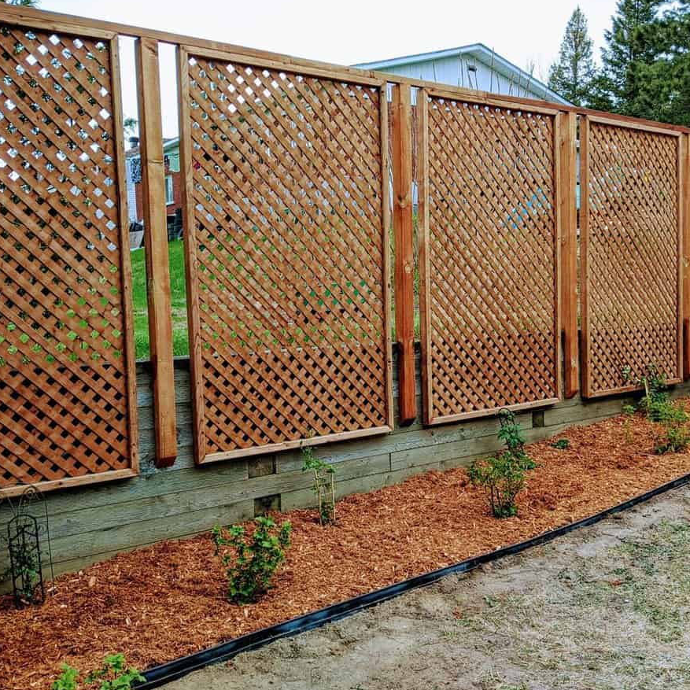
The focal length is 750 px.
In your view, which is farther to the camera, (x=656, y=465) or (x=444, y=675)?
(x=656, y=465)

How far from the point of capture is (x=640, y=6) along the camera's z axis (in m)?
22.2

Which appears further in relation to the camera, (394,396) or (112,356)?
(394,396)

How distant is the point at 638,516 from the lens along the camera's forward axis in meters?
3.86

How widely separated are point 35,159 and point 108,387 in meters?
0.99

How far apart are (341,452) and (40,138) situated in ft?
7.01

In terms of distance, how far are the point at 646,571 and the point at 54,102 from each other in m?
3.09

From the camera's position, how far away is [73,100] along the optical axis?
3079 mm

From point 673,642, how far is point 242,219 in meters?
2.50

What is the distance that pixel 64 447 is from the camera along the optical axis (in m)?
3.10

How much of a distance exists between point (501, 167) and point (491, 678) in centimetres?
328

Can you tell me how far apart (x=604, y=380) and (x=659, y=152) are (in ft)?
6.18

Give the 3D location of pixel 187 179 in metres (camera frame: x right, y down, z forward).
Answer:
(-0.71, -0.75, 3.40)

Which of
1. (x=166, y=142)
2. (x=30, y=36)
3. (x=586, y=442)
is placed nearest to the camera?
(x=30, y=36)

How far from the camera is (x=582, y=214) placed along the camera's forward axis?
17.2ft

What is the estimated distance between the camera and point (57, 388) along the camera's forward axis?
3099 mm

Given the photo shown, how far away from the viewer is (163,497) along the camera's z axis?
3.43 meters

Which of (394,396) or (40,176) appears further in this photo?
(394,396)

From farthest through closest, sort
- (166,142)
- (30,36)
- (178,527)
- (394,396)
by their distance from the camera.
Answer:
(166,142) → (394,396) → (178,527) → (30,36)

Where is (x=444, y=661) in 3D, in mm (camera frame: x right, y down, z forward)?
(318, 1013, 2408)

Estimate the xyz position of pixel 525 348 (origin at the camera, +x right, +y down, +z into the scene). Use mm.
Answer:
(1187, 26, 4925)

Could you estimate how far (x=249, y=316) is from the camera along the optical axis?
3.66 metres

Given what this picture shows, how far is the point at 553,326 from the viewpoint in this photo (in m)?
5.10
